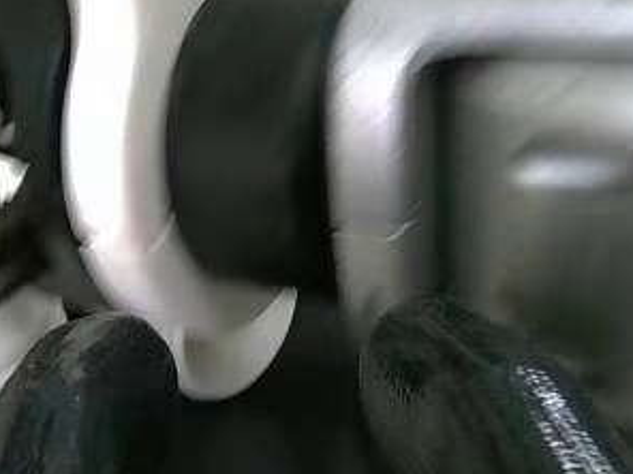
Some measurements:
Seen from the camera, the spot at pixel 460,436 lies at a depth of 7.1 centimetres.
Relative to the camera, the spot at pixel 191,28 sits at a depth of 11.4 centimetres.
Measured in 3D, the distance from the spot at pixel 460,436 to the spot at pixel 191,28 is 6.7 centimetres.
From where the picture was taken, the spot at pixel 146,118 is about 11.0 centimetres away.
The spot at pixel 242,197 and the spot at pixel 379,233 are 1.8 centimetres apart.
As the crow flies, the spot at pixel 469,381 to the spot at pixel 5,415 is 3.9 centimetres.
